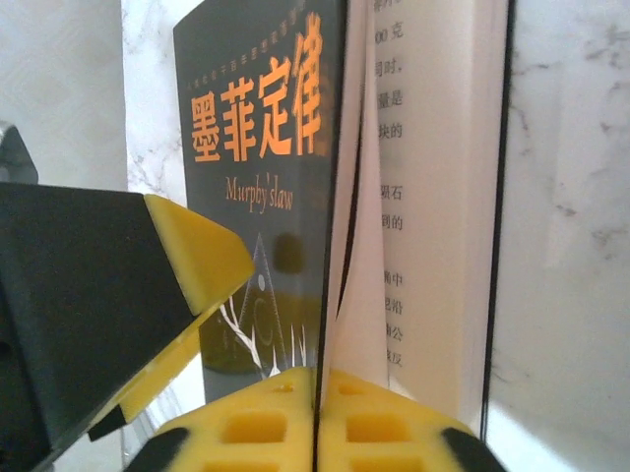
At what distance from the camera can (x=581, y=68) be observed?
0.227 ft

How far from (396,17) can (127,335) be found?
9.4 cm

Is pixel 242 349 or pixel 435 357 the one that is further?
pixel 242 349

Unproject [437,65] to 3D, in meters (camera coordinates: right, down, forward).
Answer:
(0.027, -0.038, 0.085)

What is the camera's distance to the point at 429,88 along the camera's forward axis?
0.087m

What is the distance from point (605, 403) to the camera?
0.242ft

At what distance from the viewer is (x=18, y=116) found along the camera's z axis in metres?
0.304

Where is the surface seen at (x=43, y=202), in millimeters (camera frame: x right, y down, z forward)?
(-63, -9, 89)

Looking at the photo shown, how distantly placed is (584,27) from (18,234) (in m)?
0.119

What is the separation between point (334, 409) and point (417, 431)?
0.049 ft

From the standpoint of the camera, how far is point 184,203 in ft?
0.749

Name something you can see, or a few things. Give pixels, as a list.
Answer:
- black book (256,197)

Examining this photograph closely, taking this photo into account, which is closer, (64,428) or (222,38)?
(64,428)

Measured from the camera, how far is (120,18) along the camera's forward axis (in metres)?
0.293

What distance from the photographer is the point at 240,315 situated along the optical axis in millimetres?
160

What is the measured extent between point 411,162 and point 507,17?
0.113 feet

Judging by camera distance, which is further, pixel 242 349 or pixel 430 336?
pixel 242 349

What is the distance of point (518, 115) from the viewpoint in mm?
79
